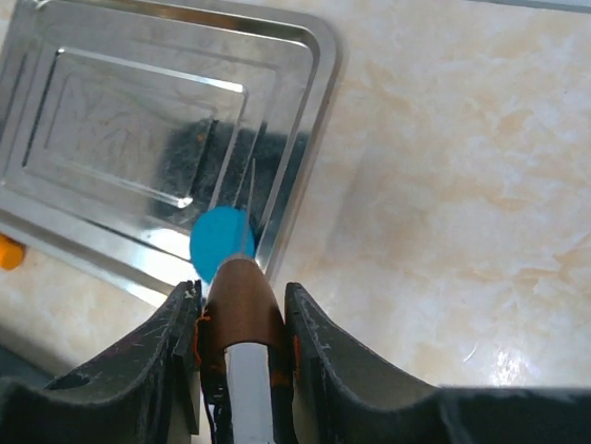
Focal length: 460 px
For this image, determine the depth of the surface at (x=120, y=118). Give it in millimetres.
407
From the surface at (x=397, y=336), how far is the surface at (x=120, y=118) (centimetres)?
30
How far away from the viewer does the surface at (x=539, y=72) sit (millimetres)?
319
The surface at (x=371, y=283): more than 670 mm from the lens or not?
No.
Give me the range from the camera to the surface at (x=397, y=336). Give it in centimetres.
33
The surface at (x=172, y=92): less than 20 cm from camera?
No.
